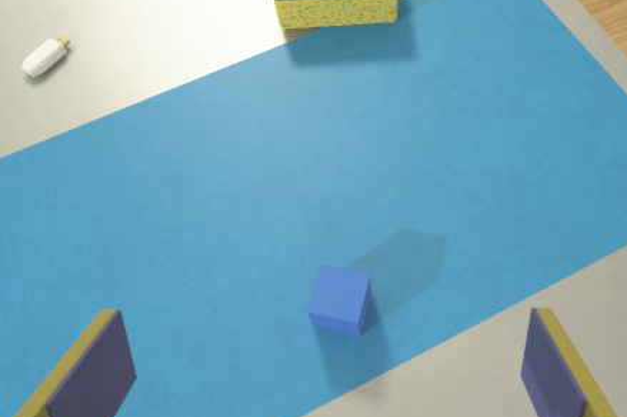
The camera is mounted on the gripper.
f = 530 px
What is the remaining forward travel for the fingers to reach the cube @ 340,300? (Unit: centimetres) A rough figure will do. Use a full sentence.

Projected onto the approach axis, the distance from the fingertips to the cube @ 340,300 comes to 13 centimetres.

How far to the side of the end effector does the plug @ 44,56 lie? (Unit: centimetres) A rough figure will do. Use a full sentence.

With respect to the gripper tips, the lateral displacement of the plug @ 44,56 is 21 centimetres left.

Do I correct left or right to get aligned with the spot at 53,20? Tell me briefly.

The spot at 53,20 is positioned to the gripper's left.

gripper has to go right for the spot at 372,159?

yes

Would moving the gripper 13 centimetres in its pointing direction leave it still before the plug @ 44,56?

yes

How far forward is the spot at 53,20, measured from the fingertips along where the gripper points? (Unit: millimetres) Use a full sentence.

In the gripper's forward direction, the gap from the tips to the spot at 53,20 measures 331 millimetres.

